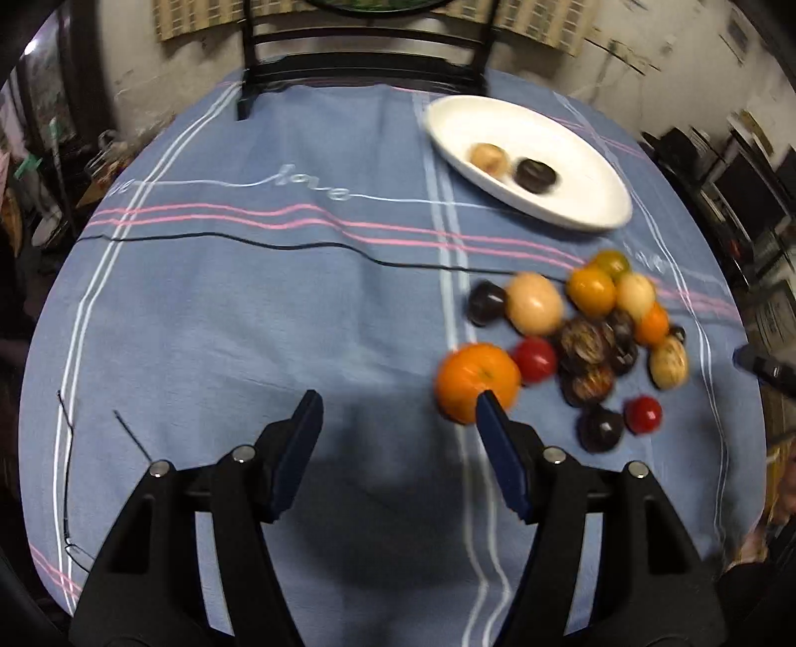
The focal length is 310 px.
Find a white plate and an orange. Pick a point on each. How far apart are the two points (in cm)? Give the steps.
White plate: at (590, 198), depth ~ 29.2 cm
Orange: at (473, 369), depth ~ 15.0 cm
Difference in the image plane ~ 25.2 cm
Depth difference = 29.2 - 15.0 = 14.2 cm
Distance = sqrt(difference in the image plane**2 + depth difference**2) = sqrt(25.2**2 + 14.2**2) = 28.9 cm
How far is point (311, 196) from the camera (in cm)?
22.7
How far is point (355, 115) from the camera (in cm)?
30.7
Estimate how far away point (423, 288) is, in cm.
20.8
